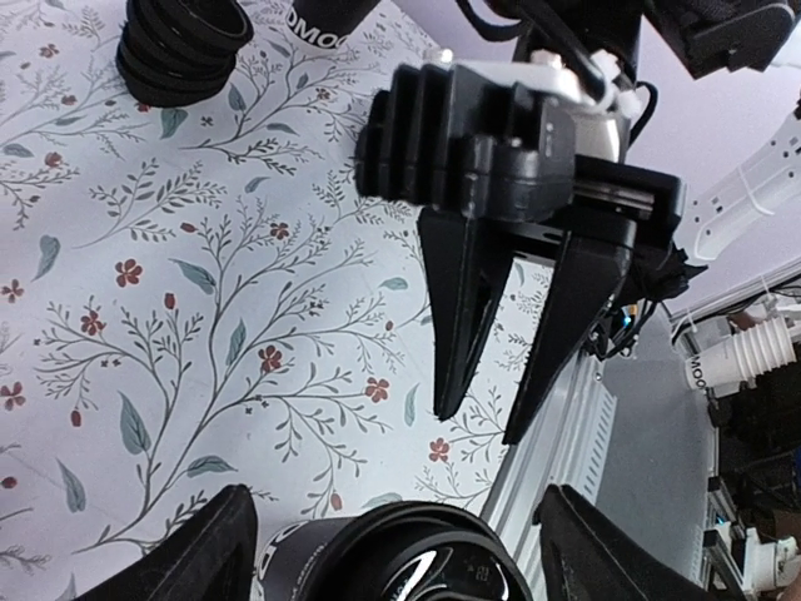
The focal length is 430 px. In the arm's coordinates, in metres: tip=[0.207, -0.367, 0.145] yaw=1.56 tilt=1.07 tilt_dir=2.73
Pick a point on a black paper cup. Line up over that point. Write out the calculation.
Black paper cup: at (432, 550)
Going straight down, the gripper lands at: (241, 499)
Gap right in the picture ≈ 0.026 m
Gap up in the picture ≈ -0.013 m
Picture right, in the arm's axes = (cos(yaw), sin(yaw)) = (cos(1.56), sin(1.56)) = (0.011, 1.000)
Picture up, in the arm's axes = (-sin(yaw), cos(yaw)) = (-1.000, 0.011)
Move = gap right × picture right + gap up × picture up = 0.026 × (0.011, 1.000) + (-0.013) × (-1.000, 0.011) = (0.013, 0.026) m
Target = tip + move = (0.207, -0.367) + (0.013, 0.026) = (0.220, -0.341) m
Length of the move = √(0.013² + 0.026²) = 0.029 m
Lined up already (within 0.02 m)? 0.029 ≥ 0.02, so no
